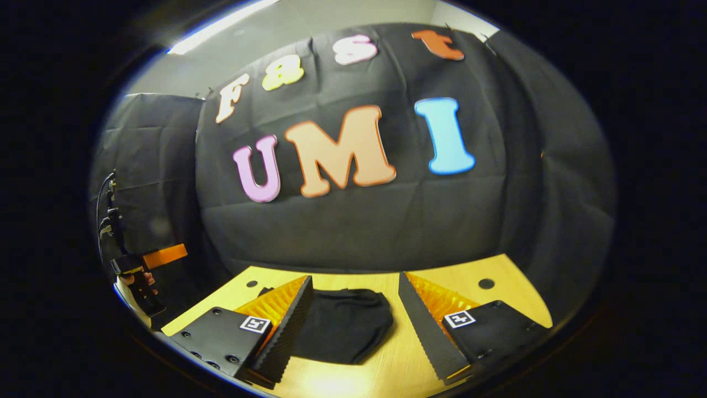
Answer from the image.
[request] What's the distance to the table at (469, 273) from the camera position? (in cm)
[reply] 45.0
[request] How far apart, point to point, are point (372, 99) and the table at (469, 273)? (in cm)
[reply] 72.5
[request] Is point (304, 211) nearer the camera than point (372, 99), or is it the reverse?
[reply] point (372, 99)
[request] Find the depth of point (446, 198). (in cm)
[reply] 52.9
[request] What's the z-distance of point (221, 197) from the camera? (in cm)
[reply] 78.9
[request] Measure the straight-line distance from point (305, 216) to point (446, 198). (in cm)
[reply] 51.0
